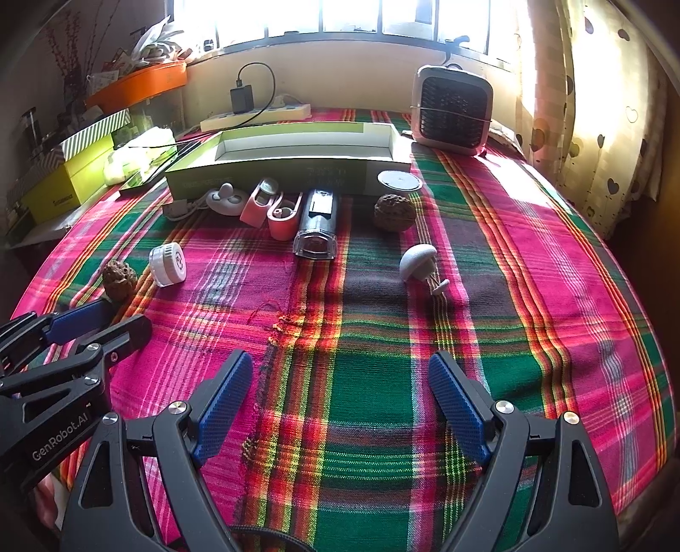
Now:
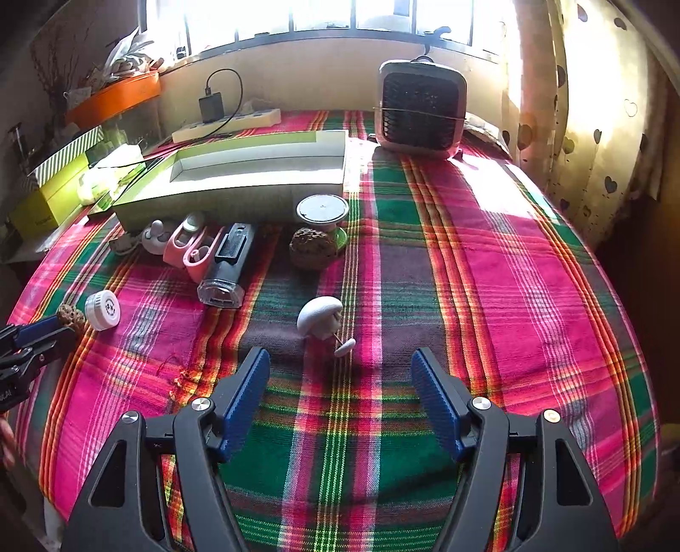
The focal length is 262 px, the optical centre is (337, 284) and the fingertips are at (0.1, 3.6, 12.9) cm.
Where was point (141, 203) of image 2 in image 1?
[201, 169]
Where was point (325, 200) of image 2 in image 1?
[401, 174]
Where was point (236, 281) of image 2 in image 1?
[333, 233]
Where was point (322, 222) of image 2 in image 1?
[404, 190]
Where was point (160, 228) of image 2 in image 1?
[230, 191]
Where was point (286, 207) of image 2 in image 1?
[359, 179]
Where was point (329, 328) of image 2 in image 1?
[429, 271]
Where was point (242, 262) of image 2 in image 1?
[334, 219]
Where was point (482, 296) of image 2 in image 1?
[525, 259]
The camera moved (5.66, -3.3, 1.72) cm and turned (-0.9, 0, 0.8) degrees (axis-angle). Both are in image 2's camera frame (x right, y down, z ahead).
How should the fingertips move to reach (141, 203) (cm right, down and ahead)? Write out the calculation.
Match in image 1: (201, 169)
Lens distortion: too large to triangulate
Depth ≈ 18.9 cm
Right of the camera ≈ -18.7 cm
Down from the camera ≈ -7.8 cm
Offset = (right, down, depth) − fingertips = (-18.7, -7.8, 18.9) − (0.1, 3.6, 12.9) = (-18.8, -11.4, 6.0) cm
Between the fingers? no
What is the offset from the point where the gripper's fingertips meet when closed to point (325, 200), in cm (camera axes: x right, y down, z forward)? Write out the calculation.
Match in image 1: (401, 174)
Lens distortion: too large to triangulate
Depth ≈ 17.1 cm
Right of the camera ≈ -0.8 cm
Down from the camera ≈ -5.7 cm
Offset = (right, down, depth) − fingertips = (-0.8, -5.7, 17.1) − (0.1, 3.6, 12.9) = (-0.9, -9.3, 4.2) cm
Between the fingers? no
